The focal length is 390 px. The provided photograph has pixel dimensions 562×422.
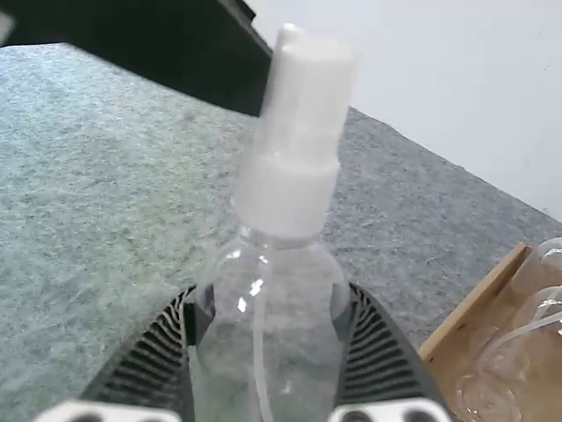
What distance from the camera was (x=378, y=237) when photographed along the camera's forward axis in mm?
312

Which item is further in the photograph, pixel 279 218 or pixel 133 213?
pixel 133 213

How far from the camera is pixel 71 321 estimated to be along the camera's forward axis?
8.95 inches

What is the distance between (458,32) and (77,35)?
38.9cm

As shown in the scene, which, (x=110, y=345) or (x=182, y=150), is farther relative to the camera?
(x=182, y=150)

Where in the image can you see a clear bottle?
[264, 326]

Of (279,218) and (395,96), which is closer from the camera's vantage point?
(279,218)

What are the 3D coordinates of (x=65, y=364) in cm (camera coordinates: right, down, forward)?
(-11.8, 8.1, 21.0)

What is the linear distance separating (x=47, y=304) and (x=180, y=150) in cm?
16.6

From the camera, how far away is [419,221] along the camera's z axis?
337mm

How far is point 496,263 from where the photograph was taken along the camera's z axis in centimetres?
31.8

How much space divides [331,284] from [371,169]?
0.936 feet

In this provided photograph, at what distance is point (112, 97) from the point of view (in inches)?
15.70

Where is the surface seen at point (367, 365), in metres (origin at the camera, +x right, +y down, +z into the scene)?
(0.018, 0.035, 0.091)

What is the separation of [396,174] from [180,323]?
314 mm

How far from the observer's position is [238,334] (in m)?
0.109

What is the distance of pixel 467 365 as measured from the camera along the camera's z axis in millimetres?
243

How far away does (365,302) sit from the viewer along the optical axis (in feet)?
0.372
